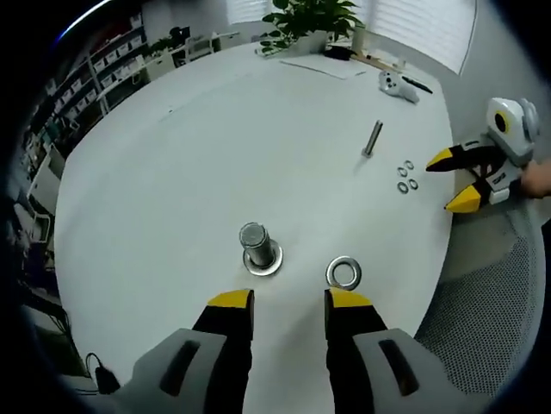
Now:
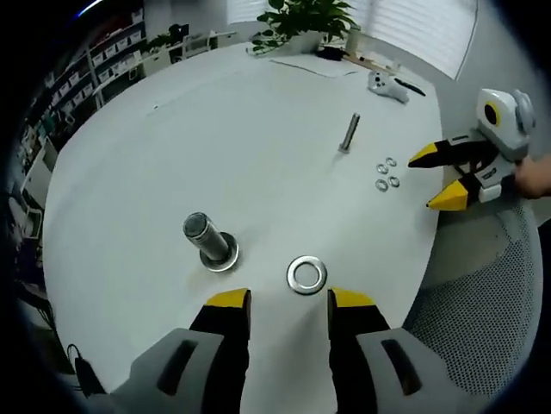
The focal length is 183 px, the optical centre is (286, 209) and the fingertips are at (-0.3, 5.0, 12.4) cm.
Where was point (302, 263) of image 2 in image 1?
[339, 263]
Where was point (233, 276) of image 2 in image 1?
[274, 279]
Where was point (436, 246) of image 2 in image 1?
[451, 244]
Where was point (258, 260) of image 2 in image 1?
[299, 263]
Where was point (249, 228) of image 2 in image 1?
[285, 231]
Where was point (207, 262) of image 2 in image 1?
[251, 267]
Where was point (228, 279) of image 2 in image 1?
[270, 282]
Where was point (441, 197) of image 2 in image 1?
[457, 201]
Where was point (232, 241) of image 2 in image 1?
[276, 247]
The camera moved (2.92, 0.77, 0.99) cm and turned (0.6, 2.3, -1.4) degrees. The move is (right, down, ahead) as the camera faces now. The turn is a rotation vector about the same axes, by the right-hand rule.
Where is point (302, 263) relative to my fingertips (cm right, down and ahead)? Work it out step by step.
In image 1: (339, 263)
Lens distortion: too large to triangulate
Depth by eye ≈ 16.3 cm
Right of the camera ≈ 1.4 cm
Down from the camera ≈ 5.0 cm
Offset = (right, down, depth) − fingertips = (1.4, 5.0, 16.3) − (-0.3, 5.0, 12.4) = (1.7, 0.0, 3.9) cm
If I closed now, would that point be between the fingertips? no
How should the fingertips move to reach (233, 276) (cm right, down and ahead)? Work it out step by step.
In image 1: (274, 279)
Lens distortion: too large to triangulate
Depth by eye ≈ 15.3 cm
Right of the camera ≈ -4.8 cm
Down from the camera ≈ 6.0 cm
Offset = (right, down, depth) − fingertips = (-4.8, 6.0, 15.3) − (-0.3, 5.0, 12.4) = (-4.5, 1.0, 2.9) cm
If I closed now, would that point be between the fingertips? no
